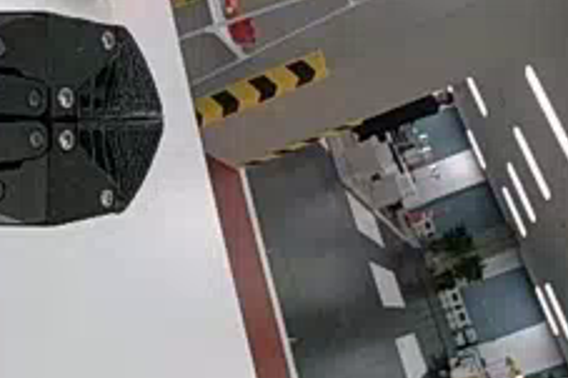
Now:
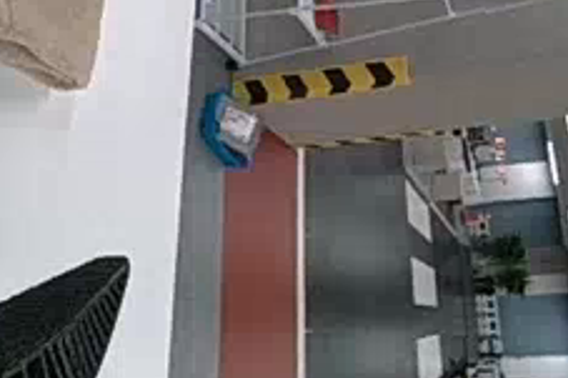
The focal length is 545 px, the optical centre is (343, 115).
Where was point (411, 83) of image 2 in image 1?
[331, 74]
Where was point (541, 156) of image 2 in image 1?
[464, 145]
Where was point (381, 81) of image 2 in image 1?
[304, 77]
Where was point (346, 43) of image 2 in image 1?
[264, 51]
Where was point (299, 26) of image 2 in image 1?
[217, 42]
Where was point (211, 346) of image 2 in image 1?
hidden
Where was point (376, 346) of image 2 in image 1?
[358, 350]
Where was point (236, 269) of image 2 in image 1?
hidden
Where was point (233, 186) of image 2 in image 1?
hidden
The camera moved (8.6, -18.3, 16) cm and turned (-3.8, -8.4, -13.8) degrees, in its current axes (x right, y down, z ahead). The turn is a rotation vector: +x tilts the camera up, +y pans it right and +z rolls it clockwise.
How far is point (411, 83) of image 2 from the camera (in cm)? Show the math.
Same point in image 1: (331, 74)
Lens distortion: small
Without the rotation = (331, 74) rotated by (3.8, 8.4, 13.8) degrees = (425, 45)
Shift in y = 45 - 83 = -38 px
Pixels from centre = 45 - 115 = -70 px
Depth = (focal length * move down - pixels from centre * move ahead) / shift = (545 * (-18.3) - (-70) * 16) / (-38) = (-9973.5 - (-1120)) / (-38) = -8853.5 / (-38) = 233.0 cm
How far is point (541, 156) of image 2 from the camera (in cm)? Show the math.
Same point in image 1: (464, 145)
Lens distortion: small
Without the rotation = (464, 145) rotated by (3.8, 8.4, 13.8) degrees = (543, 149)
Shift in y = 149 - 156 = -7 px, too small to triangulate
Depth by eye: about 1261.2 cm
